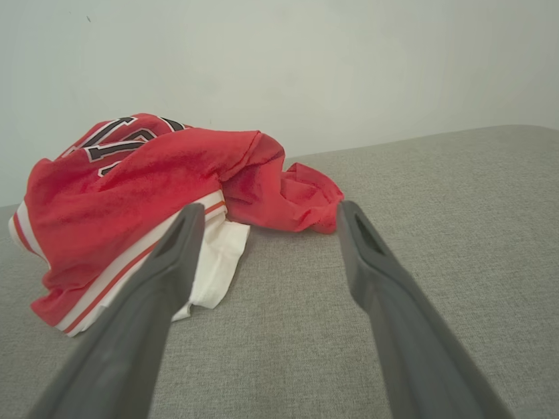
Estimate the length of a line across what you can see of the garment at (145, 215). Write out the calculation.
Physical size ≈ 26.9 cm
Endpoints: (16, 242), (329, 178)
Apparent size = sqrt((329 - 16)^2 + (242 - 178)^2) = 319 px
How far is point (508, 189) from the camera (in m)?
0.310
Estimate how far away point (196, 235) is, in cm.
10.1
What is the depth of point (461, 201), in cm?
30.3
